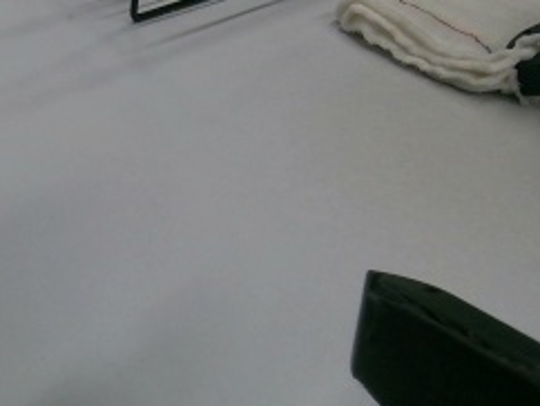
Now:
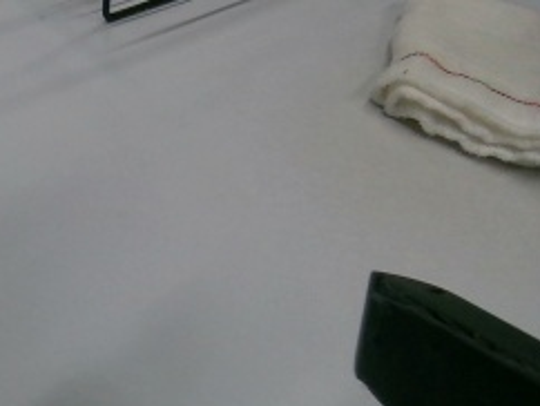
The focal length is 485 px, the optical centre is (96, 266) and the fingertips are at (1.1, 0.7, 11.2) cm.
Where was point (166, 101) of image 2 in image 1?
[194, 98]
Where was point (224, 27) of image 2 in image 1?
[249, 28]
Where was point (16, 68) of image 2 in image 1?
[46, 64]
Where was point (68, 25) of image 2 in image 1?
[95, 25]
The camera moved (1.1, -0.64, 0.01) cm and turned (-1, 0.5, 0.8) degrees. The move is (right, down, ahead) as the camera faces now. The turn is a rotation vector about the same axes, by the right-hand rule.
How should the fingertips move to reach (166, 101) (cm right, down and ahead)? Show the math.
In image 1: (194, 98)
Lens distortion: small
With the camera's turn undone = (194, 98) rotated by (1, -0.5, -0.8) degrees = (188, 87)
Disparity in x = 188 - 166 = 22 px
Pixels from centre = 188 - 96 = 92 px
Depth = (focal length × move right - pixels from centre × move ahead) / disparity = (485 × 1.1 - 92 × 0.01) / 22 = (533.5 - 0.92) / 22 = 532.58 / 22 = 24.2 cm
Right of the camera = (x - centre x) × depth / focal length = (166 - 96) × 24.2 / 485 = 3.5 cm
Down from the camera = (y - centre y) × depth / focal length = (101 - 266) × 24.2 / 485 = -8.2 cm
Offset = (right, down, depth) - fingertips = (3.5, -8.2, 24.2) - (1.1, 0.7, 11.2) = (2.4, -8.9, 13.0) cm
Between the fingers? no
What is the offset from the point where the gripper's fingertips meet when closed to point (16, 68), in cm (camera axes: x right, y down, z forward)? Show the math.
In image 1: (46, 64)
Lens distortion: small
With the camera's turn undone = (46, 64) rotated by (1, -0.5, -0.8) degrees = (38, 55)
Disparity in x = 38 - 16 = 22 px
Pixels from centre = 38 - 96 = -58 px
Depth = (focal length × move right - pixels from centre × move ahead) / disparity = (485 × 1.1 - (-58) × 0.01) / 22 = (533.5 - (-0.58)) / 22 = 534.08 / 22 = 24.3 cm
Right of the camera = (x - centre x) × depth / focal length = (16 - 96) × 24.3 / 485 = -4.0 cm
Down from the camera = (y - centre y) × depth / focal length = (68 - 266) × 24.3 / 485 = -9.9 cm
Offset = (right, down, depth) - fingertips = (-4.0, -9.9, 24.3) - (1.1, 0.7, 11.2) = (-5.1, -10.6, 13.1) cm
Between the fingers? no
